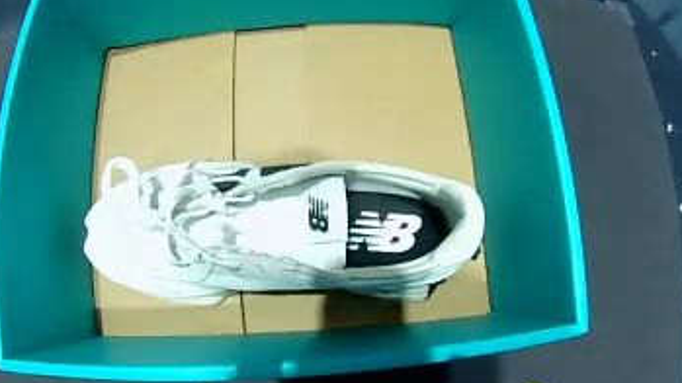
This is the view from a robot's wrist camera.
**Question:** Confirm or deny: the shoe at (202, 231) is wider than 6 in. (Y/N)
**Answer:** N

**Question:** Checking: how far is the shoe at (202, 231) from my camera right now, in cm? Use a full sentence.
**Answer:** The z-distance from the camera to the shoe at (202, 231) is 24.1 cm.

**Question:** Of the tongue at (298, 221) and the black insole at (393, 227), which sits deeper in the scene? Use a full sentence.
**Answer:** Looking at the tongue at (298, 221) and the black insole at (393, 227), the one further back is the black insole.

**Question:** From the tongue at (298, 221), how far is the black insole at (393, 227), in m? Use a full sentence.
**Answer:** The tongue at (298, 221) and the black insole at (393, 227) are 0.081 m apart.

